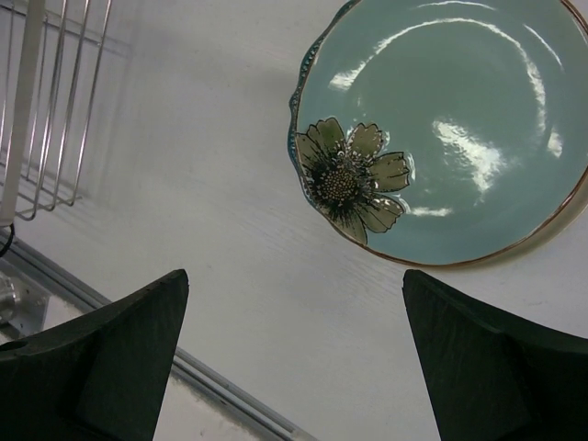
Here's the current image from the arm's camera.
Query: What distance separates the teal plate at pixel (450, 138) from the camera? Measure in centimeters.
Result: 25.1 cm
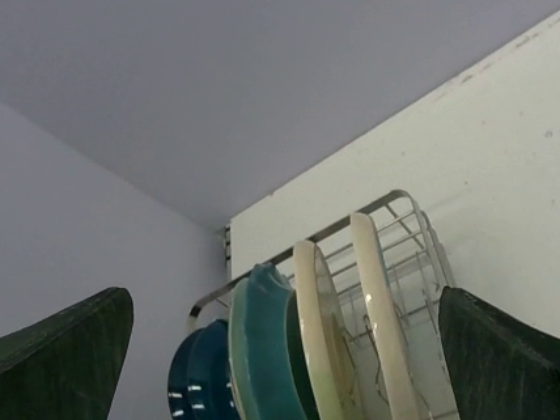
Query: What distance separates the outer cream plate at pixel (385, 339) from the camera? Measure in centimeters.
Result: 31.7 cm
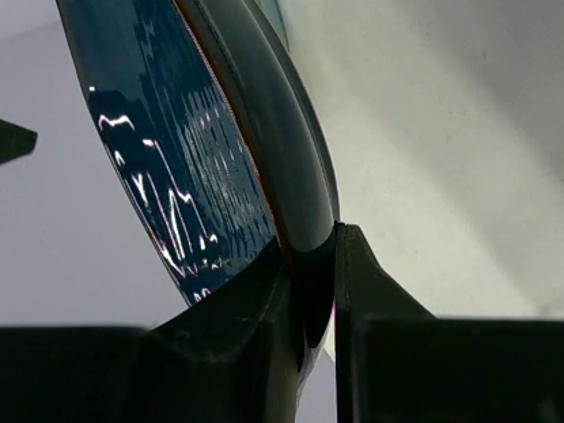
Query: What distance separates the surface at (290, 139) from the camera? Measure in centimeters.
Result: 11.2 cm
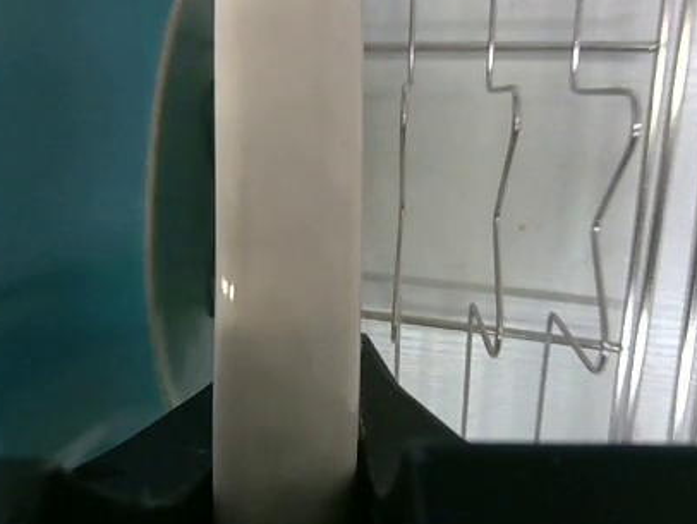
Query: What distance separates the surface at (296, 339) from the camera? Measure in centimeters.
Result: 7.0 cm
